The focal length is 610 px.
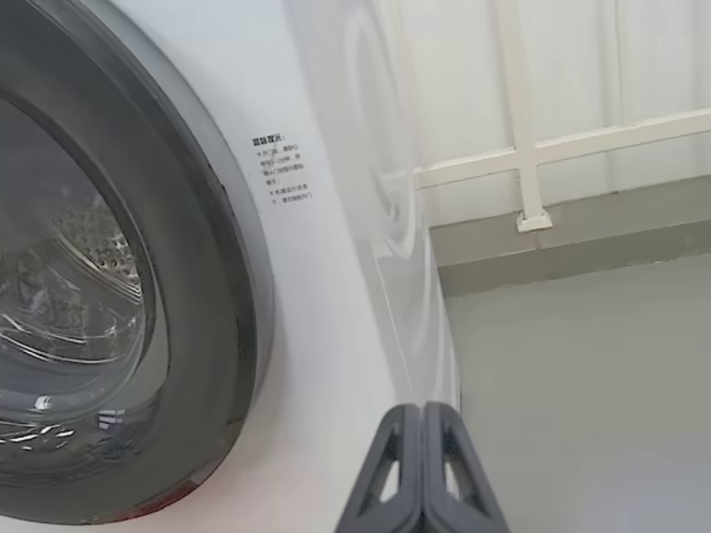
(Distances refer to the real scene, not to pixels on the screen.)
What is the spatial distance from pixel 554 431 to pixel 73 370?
611 millimetres

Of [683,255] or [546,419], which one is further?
[683,255]

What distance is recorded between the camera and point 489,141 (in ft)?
4.401

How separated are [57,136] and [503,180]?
1101 millimetres

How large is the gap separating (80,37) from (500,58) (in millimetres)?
1046

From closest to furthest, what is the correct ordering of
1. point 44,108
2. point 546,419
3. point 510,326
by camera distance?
point 44,108 → point 546,419 → point 510,326

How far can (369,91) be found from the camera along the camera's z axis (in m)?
0.619

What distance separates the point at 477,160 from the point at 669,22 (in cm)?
44.5

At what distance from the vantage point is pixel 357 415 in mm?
501

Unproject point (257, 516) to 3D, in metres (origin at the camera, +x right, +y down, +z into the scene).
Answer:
(-0.097, 0.241, 0.566)

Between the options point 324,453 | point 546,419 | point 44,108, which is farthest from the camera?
point 546,419

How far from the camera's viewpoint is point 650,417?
31.51 inches

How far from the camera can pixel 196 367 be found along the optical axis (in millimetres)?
461

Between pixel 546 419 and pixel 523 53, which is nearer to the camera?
pixel 546 419

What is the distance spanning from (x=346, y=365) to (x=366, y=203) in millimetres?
131

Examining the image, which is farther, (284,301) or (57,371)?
(57,371)

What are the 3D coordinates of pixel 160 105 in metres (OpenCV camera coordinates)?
(-0.113, -0.091, 0.384)

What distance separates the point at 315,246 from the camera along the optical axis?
45.0cm

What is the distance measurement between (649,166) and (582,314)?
1.501 ft

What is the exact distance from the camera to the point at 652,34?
1242 millimetres

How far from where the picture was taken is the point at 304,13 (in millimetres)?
423

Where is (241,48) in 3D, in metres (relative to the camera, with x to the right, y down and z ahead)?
(-0.070, -0.132, 0.411)

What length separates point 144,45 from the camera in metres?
0.411
